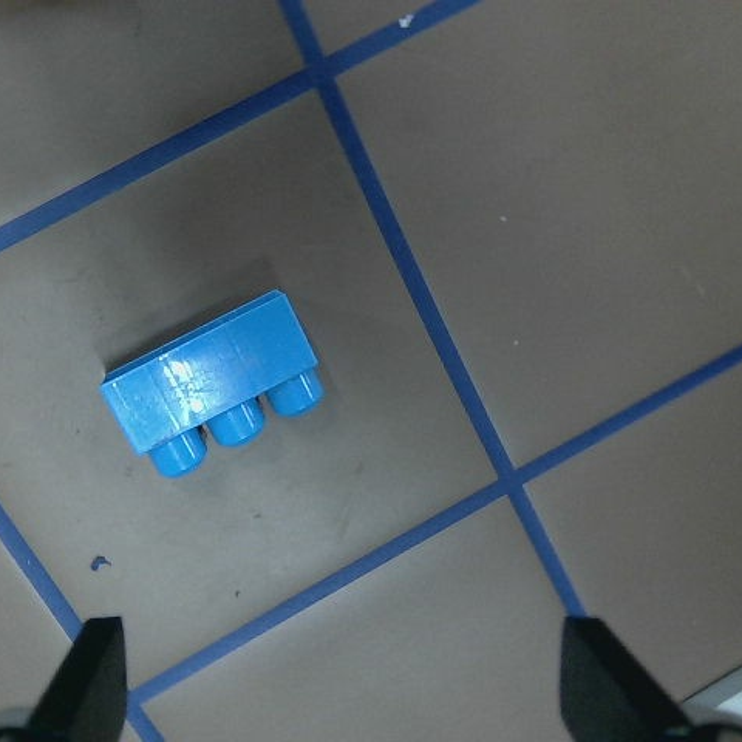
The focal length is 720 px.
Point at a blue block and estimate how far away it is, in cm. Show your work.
Location: (206, 377)
Opposite edges: (126, 434), (308, 341)
Size in the image = sqrt((308 - 126)^2 + (434 - 341)^2) = 204 px
Actual size ≈ 9.2 cm
Distance = focal length * actual size / size in the image = 720 * 9.2 / 204 = 32.5 cm
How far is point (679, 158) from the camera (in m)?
0.378
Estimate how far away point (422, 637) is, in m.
0.390
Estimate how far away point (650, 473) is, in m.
0.398
